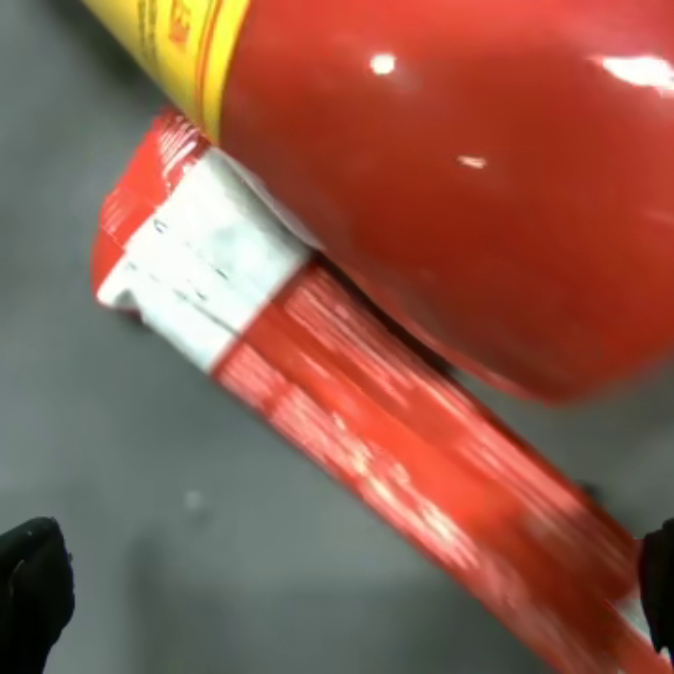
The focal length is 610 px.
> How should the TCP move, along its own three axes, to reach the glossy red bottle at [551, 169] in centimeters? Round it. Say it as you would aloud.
Right two centimetres, up six centimetres and back two centimetres
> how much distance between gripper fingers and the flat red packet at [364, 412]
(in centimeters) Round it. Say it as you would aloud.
Two centimetres
